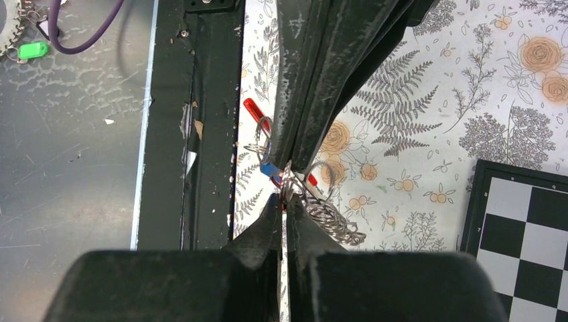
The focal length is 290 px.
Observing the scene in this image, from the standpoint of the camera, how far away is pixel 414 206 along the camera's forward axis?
0.310m

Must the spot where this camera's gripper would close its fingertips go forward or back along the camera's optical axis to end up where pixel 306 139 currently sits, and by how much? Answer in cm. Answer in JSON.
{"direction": "back", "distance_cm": 4.8}

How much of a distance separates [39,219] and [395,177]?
0.461 m

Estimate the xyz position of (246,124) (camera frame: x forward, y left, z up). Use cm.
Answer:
(35.4, 4.9, 4.9)

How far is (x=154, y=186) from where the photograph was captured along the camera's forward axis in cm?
36.2

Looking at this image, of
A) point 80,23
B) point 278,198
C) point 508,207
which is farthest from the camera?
point 80,23

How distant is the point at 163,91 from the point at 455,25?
1.184 feet

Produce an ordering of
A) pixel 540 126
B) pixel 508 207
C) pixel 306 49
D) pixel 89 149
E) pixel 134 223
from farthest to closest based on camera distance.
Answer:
pixel 89 149 → pixel 134 223 → pixel 540 126 → pixel 508 207 → pixel 306 49

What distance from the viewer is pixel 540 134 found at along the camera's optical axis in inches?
11.73

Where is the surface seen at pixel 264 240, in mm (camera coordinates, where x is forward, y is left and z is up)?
(86, 6, -22)

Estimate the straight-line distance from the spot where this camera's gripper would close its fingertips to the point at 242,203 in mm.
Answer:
202

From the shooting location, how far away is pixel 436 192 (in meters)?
0.308

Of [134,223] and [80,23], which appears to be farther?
[80,23]

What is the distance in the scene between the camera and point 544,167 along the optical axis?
294mm

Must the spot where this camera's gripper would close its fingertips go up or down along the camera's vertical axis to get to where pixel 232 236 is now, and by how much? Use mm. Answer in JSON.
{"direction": "down", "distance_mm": 67}

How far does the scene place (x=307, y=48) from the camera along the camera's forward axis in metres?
0.085

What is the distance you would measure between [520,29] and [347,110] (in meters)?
0.205

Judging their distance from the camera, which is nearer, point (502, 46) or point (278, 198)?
point (278, 198)

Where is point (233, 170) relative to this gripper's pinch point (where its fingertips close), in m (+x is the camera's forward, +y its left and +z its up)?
(0.201, 0.064, 0.011)

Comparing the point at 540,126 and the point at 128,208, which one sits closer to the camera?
the point at 540,126

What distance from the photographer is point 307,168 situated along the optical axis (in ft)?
0.366

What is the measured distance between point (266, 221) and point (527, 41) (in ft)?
1.219

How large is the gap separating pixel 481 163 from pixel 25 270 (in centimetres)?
56.5

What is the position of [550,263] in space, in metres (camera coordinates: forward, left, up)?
(0.265, -0.244, -0.092)

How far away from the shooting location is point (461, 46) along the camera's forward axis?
32.1 cm

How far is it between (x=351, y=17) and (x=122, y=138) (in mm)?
380

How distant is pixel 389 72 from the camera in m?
0.332
